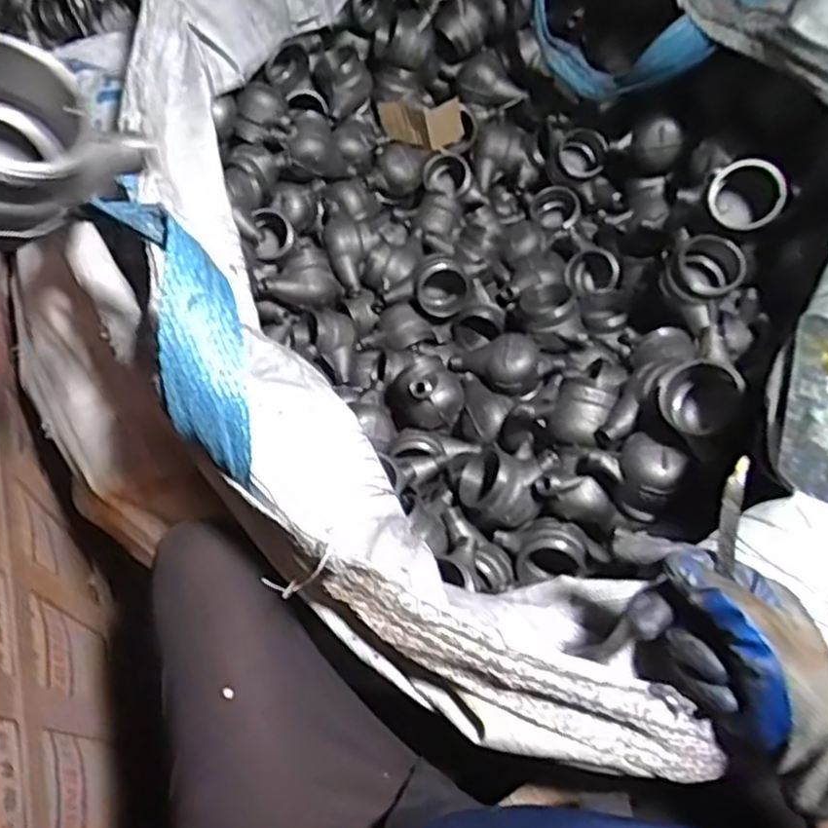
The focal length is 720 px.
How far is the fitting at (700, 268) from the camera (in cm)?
90.4
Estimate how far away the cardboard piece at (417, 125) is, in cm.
123.0
